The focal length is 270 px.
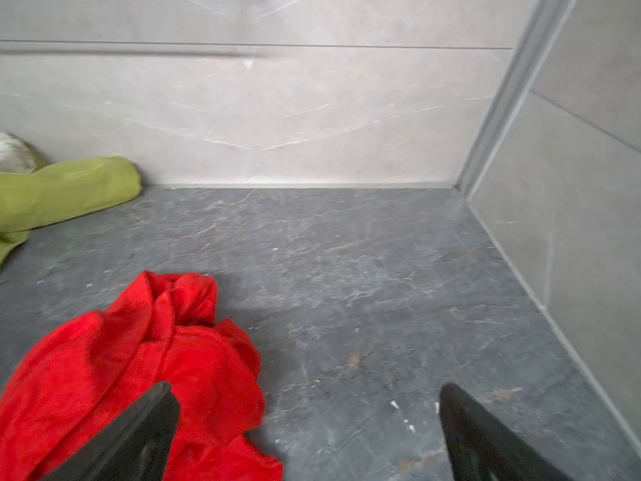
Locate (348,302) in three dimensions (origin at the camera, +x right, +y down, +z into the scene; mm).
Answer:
(38, 81, 378)

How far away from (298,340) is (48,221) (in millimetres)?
460

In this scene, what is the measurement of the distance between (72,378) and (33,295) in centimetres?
30.2

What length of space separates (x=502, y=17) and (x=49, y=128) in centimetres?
79.3

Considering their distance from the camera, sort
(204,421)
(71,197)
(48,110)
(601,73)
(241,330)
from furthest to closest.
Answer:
(48,110), (71,197), (601,73), (241,330), (204,421)

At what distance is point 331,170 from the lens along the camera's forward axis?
22.57 inches

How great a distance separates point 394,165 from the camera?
577mm

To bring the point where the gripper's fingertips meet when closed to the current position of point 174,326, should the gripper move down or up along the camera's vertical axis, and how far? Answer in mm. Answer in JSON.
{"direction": "down", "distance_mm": 23}

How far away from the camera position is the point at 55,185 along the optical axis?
411mm

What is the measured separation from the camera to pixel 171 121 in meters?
0.484

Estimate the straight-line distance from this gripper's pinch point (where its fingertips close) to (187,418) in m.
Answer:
0.156

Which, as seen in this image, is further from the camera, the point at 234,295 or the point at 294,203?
the point at 294,203

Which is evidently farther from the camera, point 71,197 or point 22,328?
point 71,197

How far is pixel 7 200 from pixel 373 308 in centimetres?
56.4

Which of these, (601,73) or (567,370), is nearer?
(567,370)

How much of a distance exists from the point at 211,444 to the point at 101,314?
0.419 feet

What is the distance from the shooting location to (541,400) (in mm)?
310

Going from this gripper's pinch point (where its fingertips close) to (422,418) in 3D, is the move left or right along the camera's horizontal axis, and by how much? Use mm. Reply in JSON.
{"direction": "right", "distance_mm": 112}

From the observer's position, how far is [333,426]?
10.99 inches

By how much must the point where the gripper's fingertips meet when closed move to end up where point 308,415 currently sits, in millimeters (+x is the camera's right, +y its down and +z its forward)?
(-8, 123, 190)

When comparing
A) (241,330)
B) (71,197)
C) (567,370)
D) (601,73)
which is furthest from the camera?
(71,197)

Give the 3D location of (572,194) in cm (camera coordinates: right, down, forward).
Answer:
(36.1, -6.2, 40.4)

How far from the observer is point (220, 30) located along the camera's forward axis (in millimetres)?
402

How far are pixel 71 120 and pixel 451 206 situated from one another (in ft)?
2.380

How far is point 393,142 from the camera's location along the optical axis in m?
0.545

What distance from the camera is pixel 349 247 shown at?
1.470ft

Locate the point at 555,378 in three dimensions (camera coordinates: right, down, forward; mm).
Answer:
(271, 150, 326)
